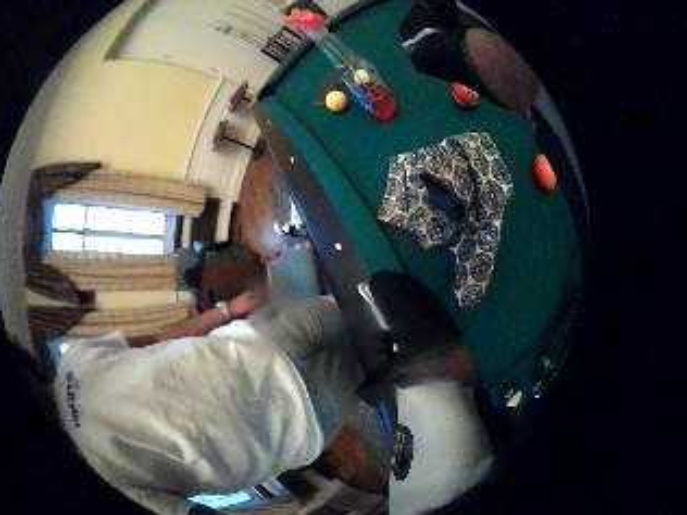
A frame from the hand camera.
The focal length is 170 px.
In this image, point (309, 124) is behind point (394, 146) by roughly 112 mm.
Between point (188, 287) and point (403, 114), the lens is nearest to point (403, 114).
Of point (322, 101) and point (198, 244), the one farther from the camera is point (198, 244).
